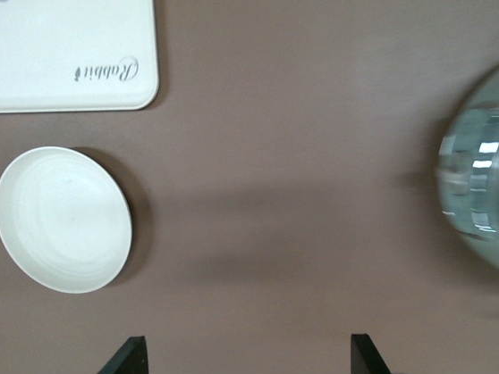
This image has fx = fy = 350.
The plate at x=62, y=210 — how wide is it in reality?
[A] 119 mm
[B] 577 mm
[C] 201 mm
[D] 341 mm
C
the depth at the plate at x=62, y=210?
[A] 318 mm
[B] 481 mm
B
